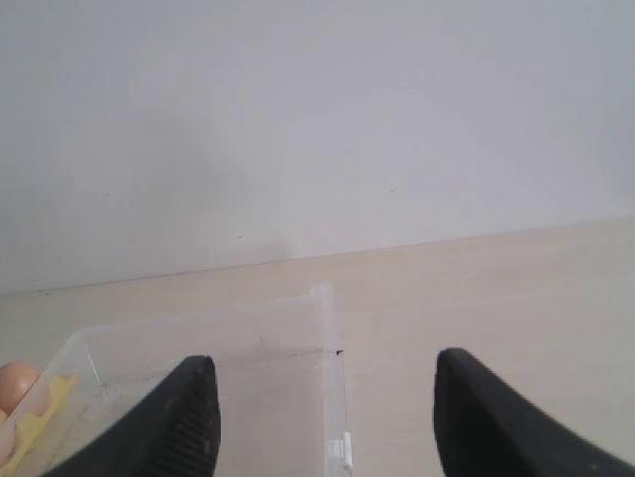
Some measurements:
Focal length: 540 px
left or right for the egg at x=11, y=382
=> left
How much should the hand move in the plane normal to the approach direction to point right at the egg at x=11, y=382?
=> 23.2 cm to the left, 17.2 cm down
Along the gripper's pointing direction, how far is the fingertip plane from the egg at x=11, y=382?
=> 25.3 cm
